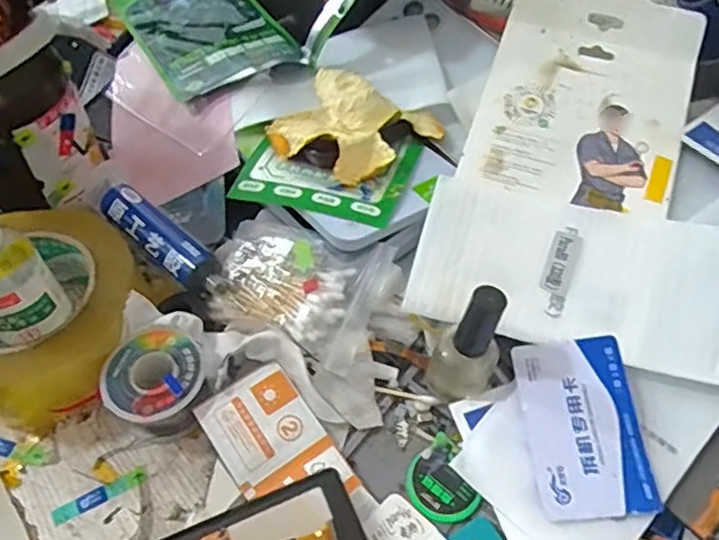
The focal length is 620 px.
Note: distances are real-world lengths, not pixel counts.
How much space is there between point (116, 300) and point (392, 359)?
0.512ft

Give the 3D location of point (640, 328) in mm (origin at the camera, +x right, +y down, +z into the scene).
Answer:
(145, 30, 319)

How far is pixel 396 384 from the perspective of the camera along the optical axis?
0.342 metres

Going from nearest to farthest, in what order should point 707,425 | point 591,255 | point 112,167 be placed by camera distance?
point 707,425 < point 591,255 < point 112,167

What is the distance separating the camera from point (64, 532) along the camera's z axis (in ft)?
1.006

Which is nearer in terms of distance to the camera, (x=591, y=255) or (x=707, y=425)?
(x=707, y=425)

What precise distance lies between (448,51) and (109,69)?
10.91 inches

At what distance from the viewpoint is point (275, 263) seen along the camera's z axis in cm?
35.5

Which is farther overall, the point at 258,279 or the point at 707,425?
the point at 258,279

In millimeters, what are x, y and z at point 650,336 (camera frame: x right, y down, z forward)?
(149, 34, 316)

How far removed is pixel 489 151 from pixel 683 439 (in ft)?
0.614

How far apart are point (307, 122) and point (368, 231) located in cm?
9.6

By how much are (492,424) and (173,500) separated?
6.55 inches

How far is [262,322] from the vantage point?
1.127ft

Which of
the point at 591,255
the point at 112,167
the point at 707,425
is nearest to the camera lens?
the point at 707,425

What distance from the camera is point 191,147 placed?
41.1 cm

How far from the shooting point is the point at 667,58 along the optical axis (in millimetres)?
389

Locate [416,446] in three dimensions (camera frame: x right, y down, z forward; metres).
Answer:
(0.030, 0.093, 0.325)

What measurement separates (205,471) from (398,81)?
0.277 meters

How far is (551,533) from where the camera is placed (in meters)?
0.282

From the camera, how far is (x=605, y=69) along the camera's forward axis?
391 millimetres

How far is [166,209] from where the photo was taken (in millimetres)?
405
